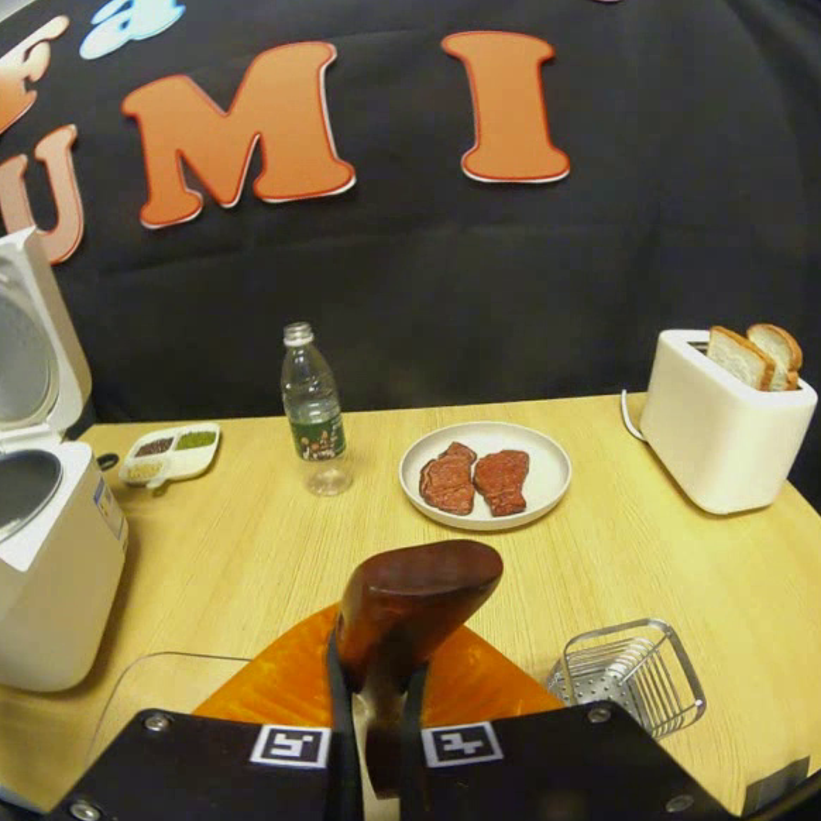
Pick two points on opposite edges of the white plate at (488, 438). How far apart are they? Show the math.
Physical span ≈ 20.0 cm
Opposite edges: (399, 476), (570, 476)
Span in pixels = 570 - 399 = 171 px
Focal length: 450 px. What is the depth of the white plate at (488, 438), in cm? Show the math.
Depth = focal length × physical span / span in pixels = 450 × 20.0 / 171 = 52.6 cm
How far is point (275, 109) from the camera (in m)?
0.520
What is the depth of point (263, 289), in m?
0.680
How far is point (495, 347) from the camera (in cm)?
68.6
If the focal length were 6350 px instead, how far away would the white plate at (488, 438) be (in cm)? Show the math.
Depth = focal length × physical span / span in pixels = 6350 × 20.0 / 171 = 742.7 cm
